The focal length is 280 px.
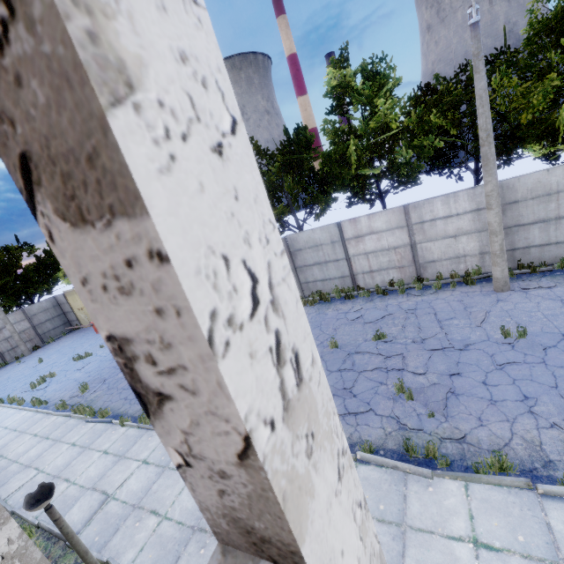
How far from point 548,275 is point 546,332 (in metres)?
4.00

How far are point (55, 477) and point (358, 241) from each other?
1421 centimetres

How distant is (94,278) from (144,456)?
9994mm

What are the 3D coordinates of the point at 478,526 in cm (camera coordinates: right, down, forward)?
(311, 388, 448)

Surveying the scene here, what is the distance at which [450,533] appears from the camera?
450 centimetres

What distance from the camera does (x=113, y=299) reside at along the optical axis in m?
0.55

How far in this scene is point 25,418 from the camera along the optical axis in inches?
518

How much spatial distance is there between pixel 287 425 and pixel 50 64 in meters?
0.78

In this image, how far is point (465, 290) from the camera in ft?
37.2

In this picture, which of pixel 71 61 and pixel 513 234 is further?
pixel 513 234

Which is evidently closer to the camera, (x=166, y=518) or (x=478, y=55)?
(x=166, y=518)

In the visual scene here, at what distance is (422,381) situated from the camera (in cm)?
764

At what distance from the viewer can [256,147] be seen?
49.9ft

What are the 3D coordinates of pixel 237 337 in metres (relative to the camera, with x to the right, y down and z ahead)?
(-0.09, 0.11, 0.56)

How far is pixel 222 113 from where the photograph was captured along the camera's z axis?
63 cm

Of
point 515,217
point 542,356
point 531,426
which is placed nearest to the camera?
point 531,426

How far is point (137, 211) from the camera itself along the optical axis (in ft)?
1.42

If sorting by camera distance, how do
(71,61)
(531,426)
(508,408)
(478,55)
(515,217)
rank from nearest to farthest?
1. (71,61)
2. (531,426)
3. (508,408)
4. (478,55)
5. (515,217)

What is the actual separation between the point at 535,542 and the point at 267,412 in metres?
6.20

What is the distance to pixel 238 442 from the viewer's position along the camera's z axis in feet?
1.87

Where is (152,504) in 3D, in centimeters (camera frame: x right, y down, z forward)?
(-307, 530, 671)

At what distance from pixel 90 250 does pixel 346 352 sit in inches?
395

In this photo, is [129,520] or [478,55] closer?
[129,520]
